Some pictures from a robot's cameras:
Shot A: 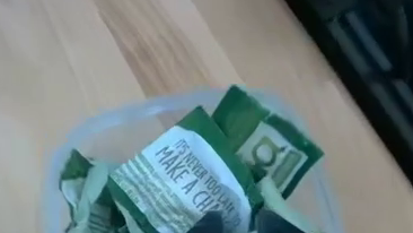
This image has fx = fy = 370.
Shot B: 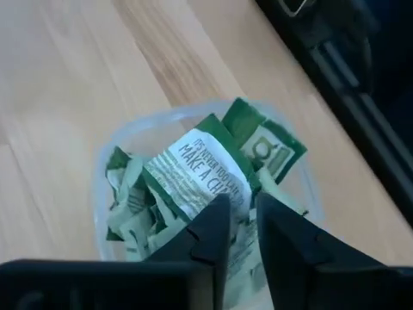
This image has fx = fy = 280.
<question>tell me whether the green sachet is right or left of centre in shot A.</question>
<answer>right</answer>
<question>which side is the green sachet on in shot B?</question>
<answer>right</answer>
